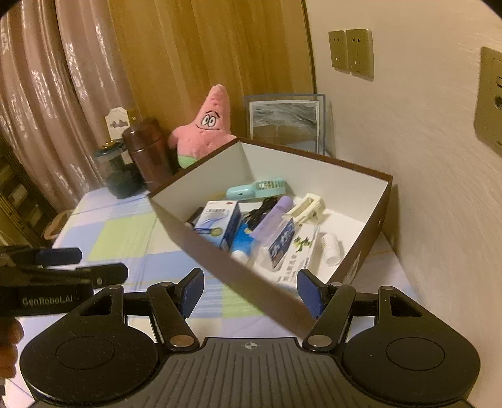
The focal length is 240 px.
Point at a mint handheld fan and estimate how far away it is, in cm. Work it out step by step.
Pixel: (256, 189)
Opposite edges: (226, 194), (287, 186)
Apparent span = sqrt((287 - 226)^2 + (194 - 186)^2) = 62 px
Actual span ≈ 13.2 cm
Distance = focal length * actual span / apparent span = 240 * 13.2 / 62 = 51.1 cm
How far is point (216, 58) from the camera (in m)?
0.503
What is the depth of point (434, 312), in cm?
23.2
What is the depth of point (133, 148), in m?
0.549
